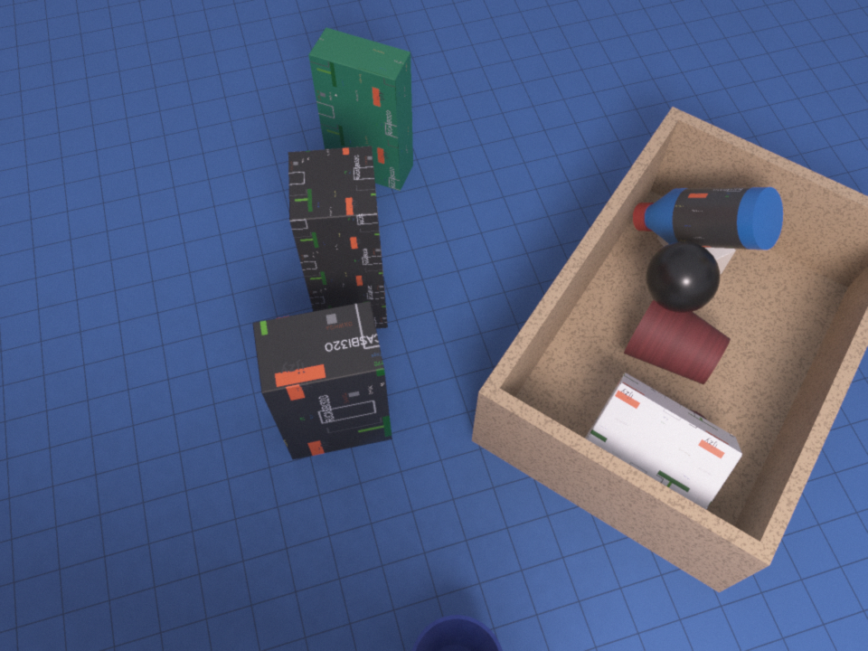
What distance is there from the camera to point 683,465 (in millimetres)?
681

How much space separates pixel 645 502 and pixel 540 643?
6.28 inches

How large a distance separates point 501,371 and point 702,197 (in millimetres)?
271

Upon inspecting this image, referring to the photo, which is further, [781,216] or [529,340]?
[781,216]

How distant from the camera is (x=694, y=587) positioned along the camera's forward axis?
2.366ft

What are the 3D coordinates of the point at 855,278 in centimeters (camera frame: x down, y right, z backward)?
(-5.0, 44.4, -84.7)

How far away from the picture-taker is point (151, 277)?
86.7 cm

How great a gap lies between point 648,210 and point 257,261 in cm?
41.9

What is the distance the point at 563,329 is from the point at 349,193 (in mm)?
289

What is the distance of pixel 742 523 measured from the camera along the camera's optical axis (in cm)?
71.7

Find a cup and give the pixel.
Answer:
(678,343)

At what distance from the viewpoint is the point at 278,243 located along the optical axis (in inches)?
34.98

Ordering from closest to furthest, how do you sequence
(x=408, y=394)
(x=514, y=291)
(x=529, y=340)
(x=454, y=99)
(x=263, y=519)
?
(x=529, y=340)
(x=263, y=519)
(x=408, y=394)
(x=514, y=291)
(x=454, y=99)

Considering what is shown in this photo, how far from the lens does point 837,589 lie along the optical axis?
72.1 centimetres

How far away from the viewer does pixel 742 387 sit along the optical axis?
2.654 feet

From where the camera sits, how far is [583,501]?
2.416 feet

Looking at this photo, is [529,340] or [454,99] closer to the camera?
[529,340]

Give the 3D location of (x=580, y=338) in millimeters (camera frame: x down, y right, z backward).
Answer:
(14, 152, -833)
